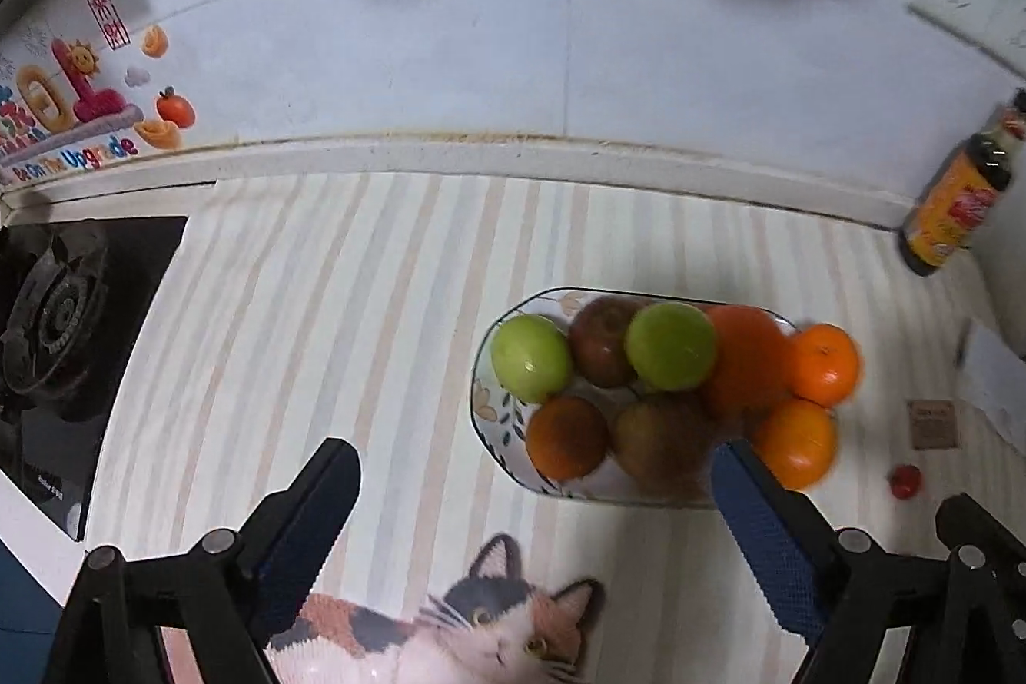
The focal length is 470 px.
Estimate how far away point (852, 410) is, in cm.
32.9
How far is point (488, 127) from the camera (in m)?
0.418
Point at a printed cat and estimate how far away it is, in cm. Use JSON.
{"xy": [466, 649], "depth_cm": 25.7}
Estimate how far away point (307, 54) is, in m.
0.344
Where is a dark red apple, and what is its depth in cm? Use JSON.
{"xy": [605, 341], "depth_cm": 30.1}
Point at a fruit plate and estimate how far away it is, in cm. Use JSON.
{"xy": [486, 402], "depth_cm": 32.1}
